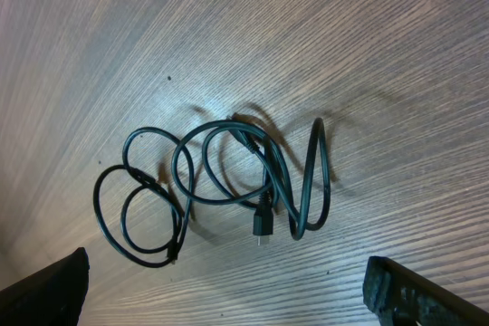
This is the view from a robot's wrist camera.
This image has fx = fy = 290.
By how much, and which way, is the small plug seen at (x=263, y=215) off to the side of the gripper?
3.1 centimeters right.
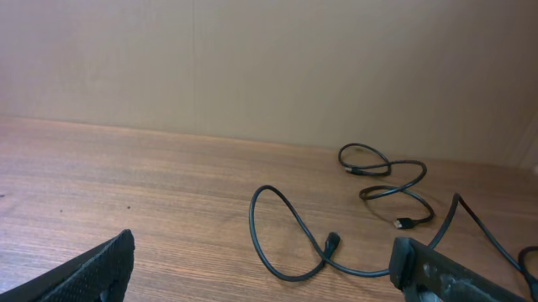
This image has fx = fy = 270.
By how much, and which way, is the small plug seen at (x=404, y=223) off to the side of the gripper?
19.8 centimeters right.
